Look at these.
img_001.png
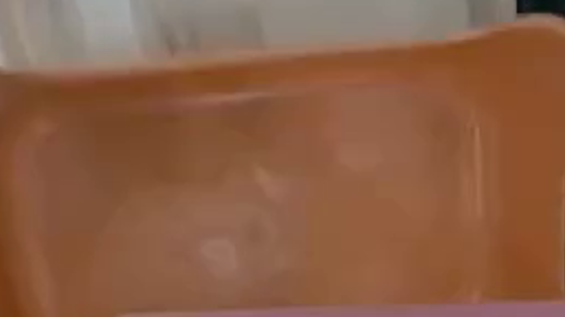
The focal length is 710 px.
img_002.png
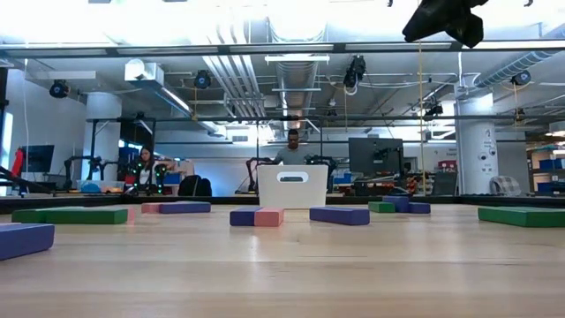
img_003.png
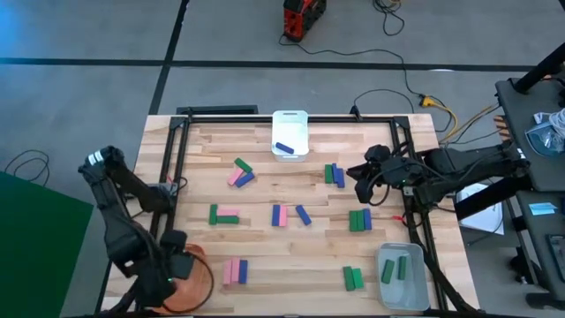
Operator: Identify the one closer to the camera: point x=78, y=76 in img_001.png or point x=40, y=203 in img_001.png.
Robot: point x=78, y=76 in img_001.png
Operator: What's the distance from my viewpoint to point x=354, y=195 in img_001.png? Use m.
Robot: 0.273
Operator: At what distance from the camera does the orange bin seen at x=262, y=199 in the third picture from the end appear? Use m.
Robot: 0.269
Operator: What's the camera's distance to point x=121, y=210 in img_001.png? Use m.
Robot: 0.264
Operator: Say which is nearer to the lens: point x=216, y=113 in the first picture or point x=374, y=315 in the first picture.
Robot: point x=374, y=315 in the first picture
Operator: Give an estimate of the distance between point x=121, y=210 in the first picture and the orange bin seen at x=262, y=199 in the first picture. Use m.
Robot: 0.052
